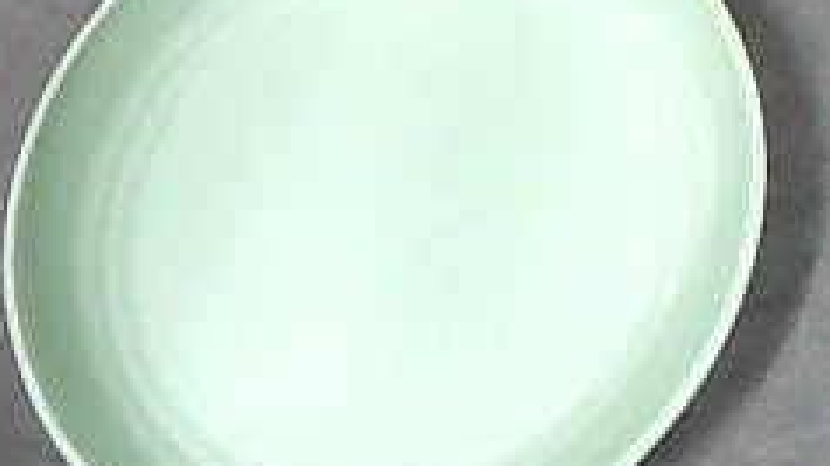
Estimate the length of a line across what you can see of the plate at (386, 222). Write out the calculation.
Real span ≈ 19.4 cm
Edge pixels: (5, 217), (765, 217)
Span in pixels = 765 - 5 = 760 px
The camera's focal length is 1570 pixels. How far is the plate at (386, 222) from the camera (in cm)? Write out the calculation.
Depth = focal length × real span / span in pixels = 1570 × 19.4 / 760 = 40.1 cm
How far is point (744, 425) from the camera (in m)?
0.36
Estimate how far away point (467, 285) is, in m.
0.39
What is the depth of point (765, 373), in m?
0.37
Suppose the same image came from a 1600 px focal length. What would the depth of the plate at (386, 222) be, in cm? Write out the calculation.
Depth = focal length × real span / span in pixels = 1600 × 19.4 / 760 = 40.8 cm
